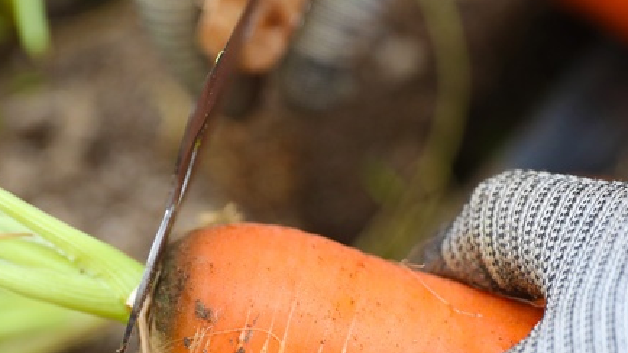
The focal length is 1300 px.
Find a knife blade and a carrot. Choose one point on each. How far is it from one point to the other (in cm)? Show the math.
Knife blade: at (196, 142), depth ≈ 34.4 cm
Carrot: at (310, 327), depth ≈ 37.8 cm
Difference across the image ≈ 6.1 cm
Depth difference = 37.8 − 34.4 = 3.4 cm
Straight-line distance = √(difference across the image² + depth difference²) = √(6.1² + 3.4²) = 7.0 cm
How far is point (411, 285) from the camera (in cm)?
38.1
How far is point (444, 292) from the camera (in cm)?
38.0
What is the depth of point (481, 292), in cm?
38.2
